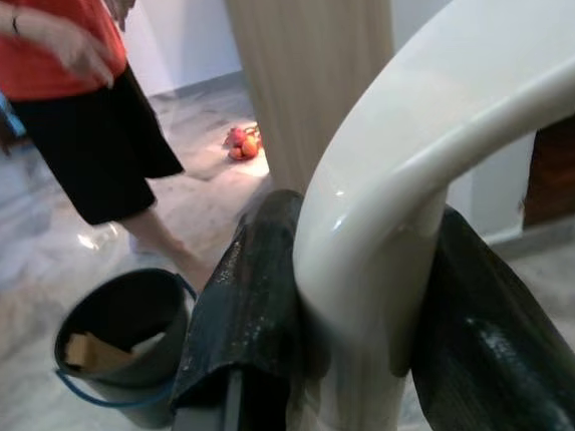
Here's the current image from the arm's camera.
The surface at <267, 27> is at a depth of 39.9 inches.
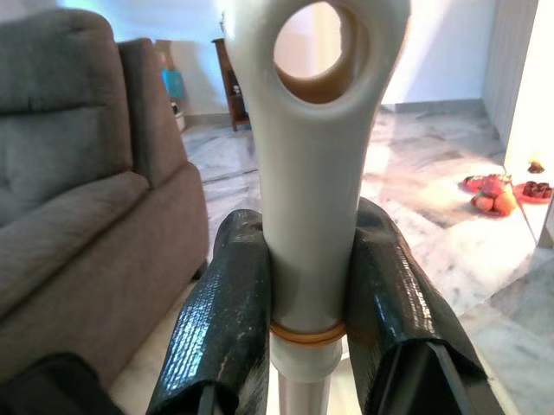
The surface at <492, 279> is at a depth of 42.5 inches.
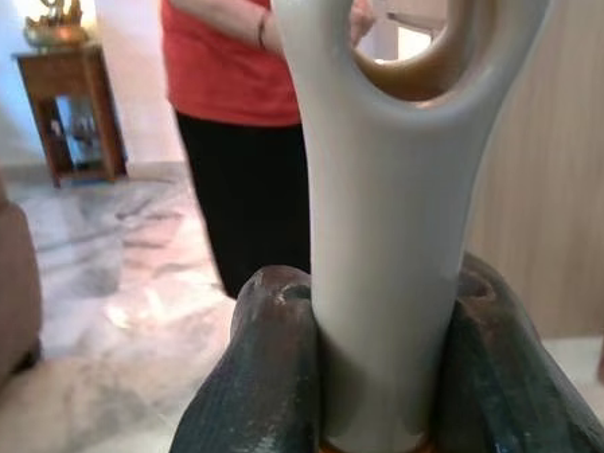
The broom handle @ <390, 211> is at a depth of 2.6 inches.
